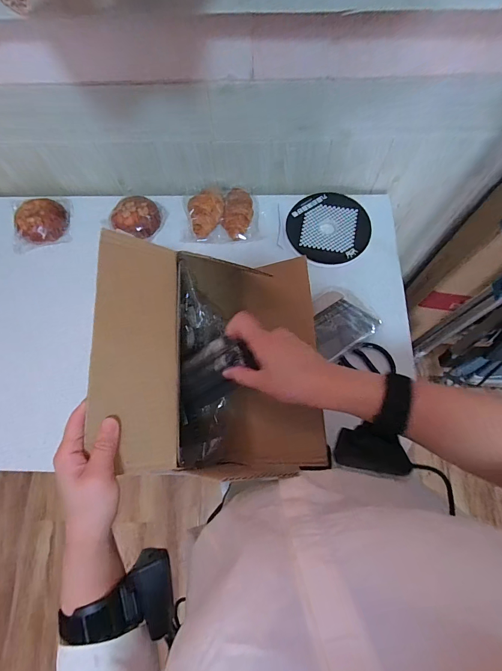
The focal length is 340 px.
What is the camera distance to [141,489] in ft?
3.954

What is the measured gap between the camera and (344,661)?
170 mm

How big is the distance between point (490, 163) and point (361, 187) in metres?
0.252

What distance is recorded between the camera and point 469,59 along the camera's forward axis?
51.1 cm

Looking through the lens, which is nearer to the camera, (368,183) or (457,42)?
(457,42)

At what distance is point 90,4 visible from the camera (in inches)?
13.37

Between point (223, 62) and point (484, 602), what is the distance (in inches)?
26.61

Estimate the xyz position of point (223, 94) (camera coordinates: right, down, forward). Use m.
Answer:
(-0.047, -0.408, 0.575)

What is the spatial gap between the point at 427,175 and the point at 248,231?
0.405 metres

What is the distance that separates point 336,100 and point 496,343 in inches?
29.63

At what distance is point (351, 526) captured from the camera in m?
0.242

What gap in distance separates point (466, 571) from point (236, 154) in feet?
2.364

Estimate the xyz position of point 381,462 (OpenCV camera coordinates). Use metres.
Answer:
(0.128, 0.125, 0.342)

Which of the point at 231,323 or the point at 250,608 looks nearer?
the point at 250,608

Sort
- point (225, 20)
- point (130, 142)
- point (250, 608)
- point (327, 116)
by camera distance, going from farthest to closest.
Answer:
point (130, 142), point (327, 116), point (225, 20), point (250, 608)

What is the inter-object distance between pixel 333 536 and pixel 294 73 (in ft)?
2.078

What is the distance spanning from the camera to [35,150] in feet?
2.331

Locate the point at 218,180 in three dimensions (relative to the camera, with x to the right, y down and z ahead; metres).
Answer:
(-0.073, -0.345, 0.759)

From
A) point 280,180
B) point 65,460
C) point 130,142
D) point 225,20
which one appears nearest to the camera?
point 65,460

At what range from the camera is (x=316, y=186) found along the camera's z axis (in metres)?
0.771

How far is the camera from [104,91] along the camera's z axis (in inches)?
22.97

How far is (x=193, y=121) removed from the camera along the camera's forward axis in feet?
2.051
